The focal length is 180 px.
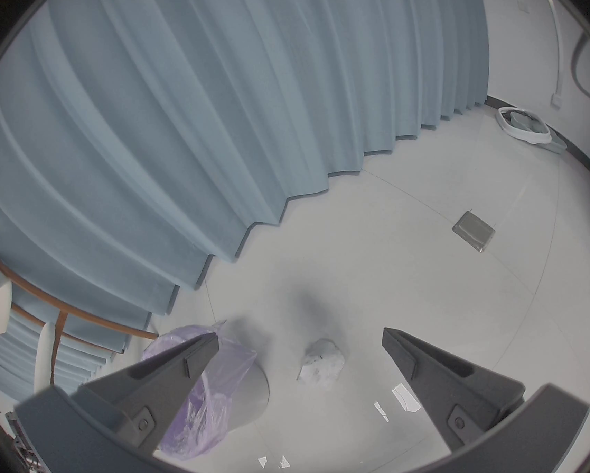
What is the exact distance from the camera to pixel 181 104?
1.074ft

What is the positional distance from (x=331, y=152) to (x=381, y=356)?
25.84 inches

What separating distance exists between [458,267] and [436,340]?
0.20 meters

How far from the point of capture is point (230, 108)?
1.232 feet

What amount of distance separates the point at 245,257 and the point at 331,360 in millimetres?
453

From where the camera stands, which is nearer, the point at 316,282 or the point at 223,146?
the point at 223,146

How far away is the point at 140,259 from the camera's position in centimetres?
42.5

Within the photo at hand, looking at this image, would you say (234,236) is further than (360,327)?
Yes

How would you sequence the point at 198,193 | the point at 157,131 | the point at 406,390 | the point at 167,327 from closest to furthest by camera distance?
the point at 406,390 → the point at 157,131 → the point at 198,193 → the point at 167,327

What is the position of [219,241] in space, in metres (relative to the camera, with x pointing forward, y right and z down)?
(0.557, -0.245, 0.015)

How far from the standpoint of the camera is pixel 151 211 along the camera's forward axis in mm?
455

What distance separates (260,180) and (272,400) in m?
0.61

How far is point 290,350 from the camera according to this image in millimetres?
403

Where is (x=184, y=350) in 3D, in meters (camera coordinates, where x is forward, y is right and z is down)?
(0.061, -0.049, 0.048)

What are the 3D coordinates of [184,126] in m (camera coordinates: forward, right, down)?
(0.380, -0.286, -0.288)

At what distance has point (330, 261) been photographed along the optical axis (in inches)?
20.25

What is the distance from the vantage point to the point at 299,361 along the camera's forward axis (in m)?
0.38

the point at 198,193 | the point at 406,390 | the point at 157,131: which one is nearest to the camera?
the point at 406,390

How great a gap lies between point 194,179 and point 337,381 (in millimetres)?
636

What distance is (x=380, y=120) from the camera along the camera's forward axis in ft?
1.98

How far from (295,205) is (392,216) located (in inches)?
14.43

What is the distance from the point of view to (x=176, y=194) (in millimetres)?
407
